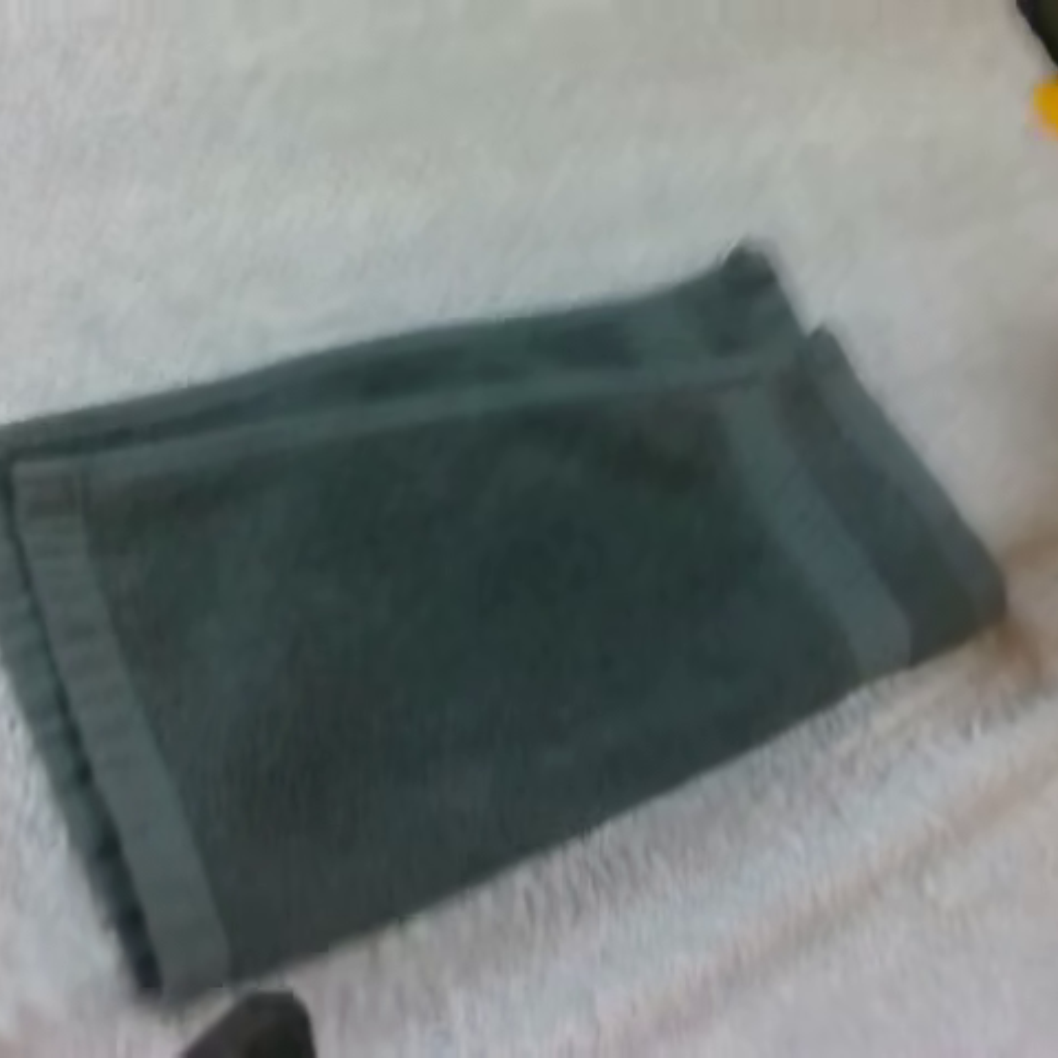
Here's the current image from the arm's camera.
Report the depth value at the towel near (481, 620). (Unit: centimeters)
35.5
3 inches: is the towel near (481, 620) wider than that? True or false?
True.
